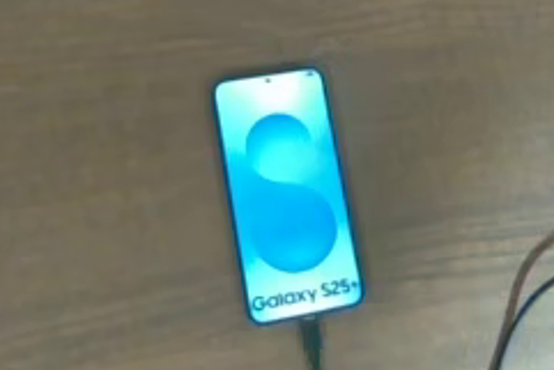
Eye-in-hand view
<question>What does the phone near x=272, y=106 measure across, in cm?</question>
<answer>7.2cm</answer>
<question>Quick question, how long is the phone near x=272, y=106, in cm?</question>
<answer>15.7cm</answer>
